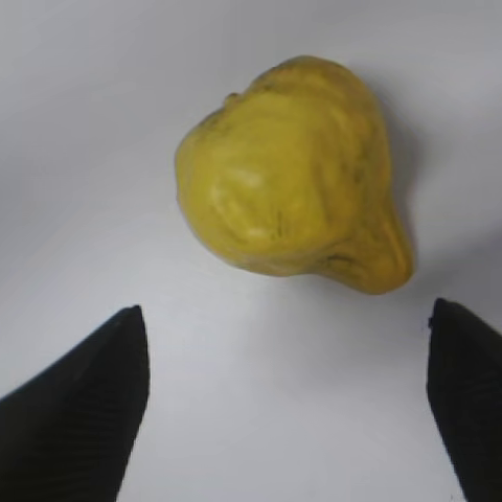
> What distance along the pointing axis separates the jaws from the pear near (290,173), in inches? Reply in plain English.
The axial distance from the jaws to the pear near (290,173) is 1 inch.
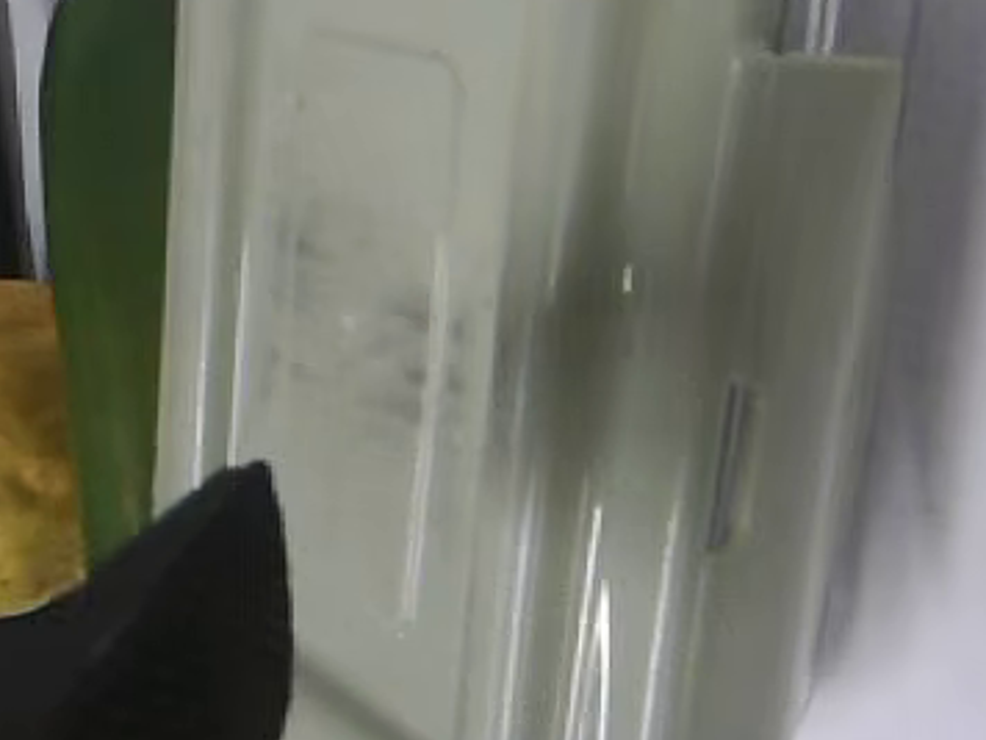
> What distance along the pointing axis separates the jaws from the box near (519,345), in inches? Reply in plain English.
The axial distance from the jaws to the box near (519,345) is 1 inch.
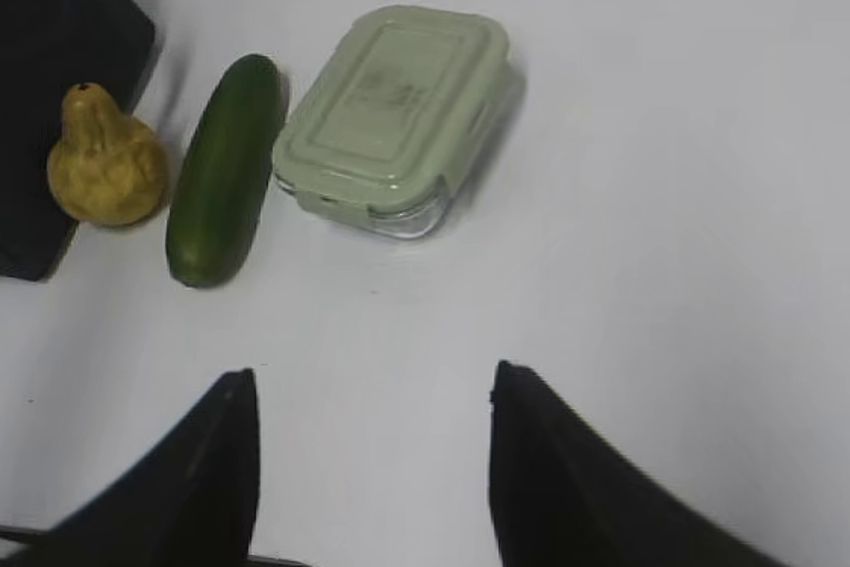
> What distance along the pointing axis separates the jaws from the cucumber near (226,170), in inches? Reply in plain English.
The axial distance from the jaws to the cucumber near (226,170) is 13 inches.
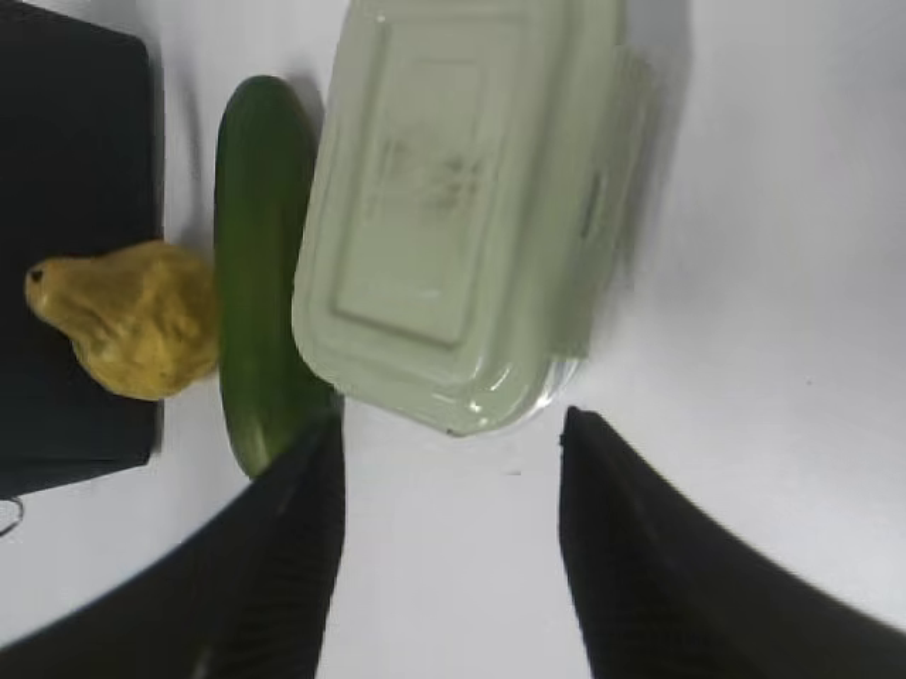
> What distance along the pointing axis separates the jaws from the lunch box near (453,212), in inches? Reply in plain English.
The axial distance from the jaws to the lunch box near (453,212) is 4 inches.
